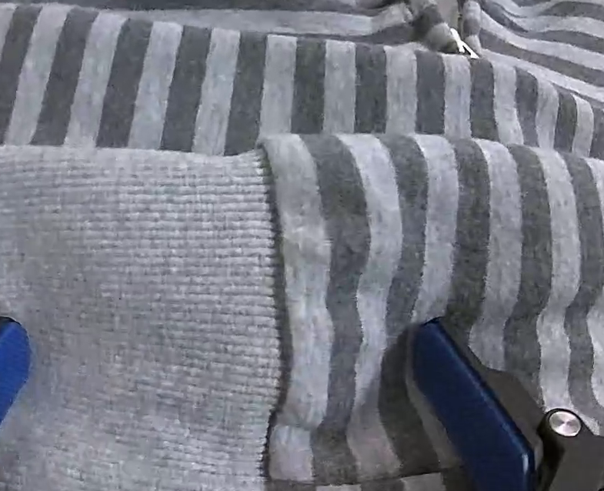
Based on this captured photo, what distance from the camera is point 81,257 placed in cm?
9.6

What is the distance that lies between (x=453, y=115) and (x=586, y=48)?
106mm

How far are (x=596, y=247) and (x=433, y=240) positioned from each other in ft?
0.176

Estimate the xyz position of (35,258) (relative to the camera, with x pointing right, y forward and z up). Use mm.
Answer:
(-61, 97, -4)

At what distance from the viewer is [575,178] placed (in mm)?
118

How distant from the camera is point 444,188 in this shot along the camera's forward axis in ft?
0.363

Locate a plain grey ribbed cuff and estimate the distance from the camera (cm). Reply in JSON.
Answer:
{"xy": [121, 297], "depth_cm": 9.7}

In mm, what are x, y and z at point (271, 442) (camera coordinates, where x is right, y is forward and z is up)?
(-6, 102, -45)

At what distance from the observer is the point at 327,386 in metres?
0.105

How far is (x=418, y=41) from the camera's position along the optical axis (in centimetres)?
15.3

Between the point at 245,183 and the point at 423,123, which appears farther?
the point at 423,123

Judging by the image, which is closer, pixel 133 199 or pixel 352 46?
pixel 133 199

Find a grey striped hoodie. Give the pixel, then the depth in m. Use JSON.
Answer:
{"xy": [290, 82], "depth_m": 0.133}

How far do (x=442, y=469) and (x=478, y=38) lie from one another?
0.145 meters

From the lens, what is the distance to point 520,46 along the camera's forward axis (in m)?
0.168

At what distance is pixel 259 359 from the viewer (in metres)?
0.101

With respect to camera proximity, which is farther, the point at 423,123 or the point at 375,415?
the point at 423,123

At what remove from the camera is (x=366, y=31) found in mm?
154
